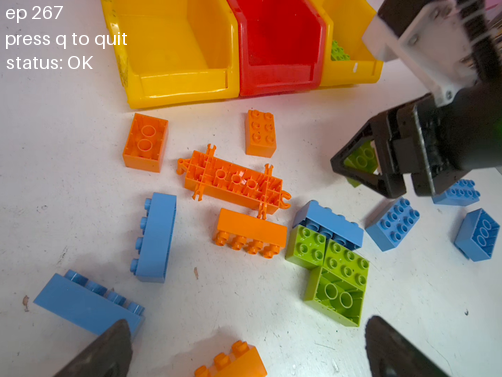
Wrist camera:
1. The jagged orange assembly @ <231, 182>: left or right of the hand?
Left, no doubt.
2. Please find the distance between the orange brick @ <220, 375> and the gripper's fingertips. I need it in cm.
It's 9.2cm.
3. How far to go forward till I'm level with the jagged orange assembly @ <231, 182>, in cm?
Something like 15.5cm.
